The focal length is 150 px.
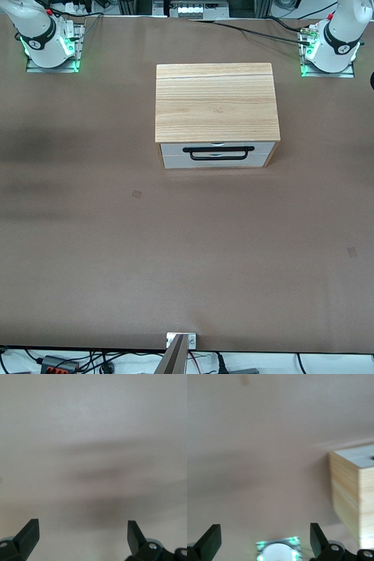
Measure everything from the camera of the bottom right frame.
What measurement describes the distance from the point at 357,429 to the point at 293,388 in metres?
0.261

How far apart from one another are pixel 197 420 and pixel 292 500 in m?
0.449

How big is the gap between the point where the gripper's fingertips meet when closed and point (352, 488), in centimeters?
33.2

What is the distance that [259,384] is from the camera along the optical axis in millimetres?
470

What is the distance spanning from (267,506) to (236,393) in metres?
0.425

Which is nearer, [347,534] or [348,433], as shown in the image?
[348,433]

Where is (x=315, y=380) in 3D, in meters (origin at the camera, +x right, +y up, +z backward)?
(0.108, 0.273, -0.477)

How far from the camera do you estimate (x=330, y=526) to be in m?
0.665

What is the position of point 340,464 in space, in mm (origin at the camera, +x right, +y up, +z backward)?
(185, 8, -474)

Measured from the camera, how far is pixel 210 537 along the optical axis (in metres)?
0.123

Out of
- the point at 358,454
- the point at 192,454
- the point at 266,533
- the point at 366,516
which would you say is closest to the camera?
the point at 366,516

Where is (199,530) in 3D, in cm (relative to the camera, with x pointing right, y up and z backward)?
(-34.9, -27.0, -62.9)

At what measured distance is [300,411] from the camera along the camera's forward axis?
504mm

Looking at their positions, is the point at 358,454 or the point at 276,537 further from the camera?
the point at 276,537

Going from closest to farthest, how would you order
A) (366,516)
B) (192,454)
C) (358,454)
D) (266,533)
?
(366,516), (358,454), (192,454), (266,533)

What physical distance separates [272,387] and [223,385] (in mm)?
152

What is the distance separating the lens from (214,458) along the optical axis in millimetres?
535

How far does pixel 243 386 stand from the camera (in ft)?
1.539

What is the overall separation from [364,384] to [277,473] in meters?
0.411

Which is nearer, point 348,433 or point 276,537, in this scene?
point 348,433

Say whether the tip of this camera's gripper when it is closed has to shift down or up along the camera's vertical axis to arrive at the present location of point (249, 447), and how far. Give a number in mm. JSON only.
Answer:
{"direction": "up", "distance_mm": 136}

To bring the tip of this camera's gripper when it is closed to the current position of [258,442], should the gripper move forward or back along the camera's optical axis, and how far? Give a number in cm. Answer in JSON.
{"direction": "forward", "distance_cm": 36.4}

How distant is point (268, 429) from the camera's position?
515 millimetres

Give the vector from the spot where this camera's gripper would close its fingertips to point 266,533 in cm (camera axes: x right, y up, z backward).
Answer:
(-4.7, -22.8, -49.3)

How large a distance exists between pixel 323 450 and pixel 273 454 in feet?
0.593

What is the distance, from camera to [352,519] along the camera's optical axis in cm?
45.5

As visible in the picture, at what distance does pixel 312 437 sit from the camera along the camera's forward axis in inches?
21.04
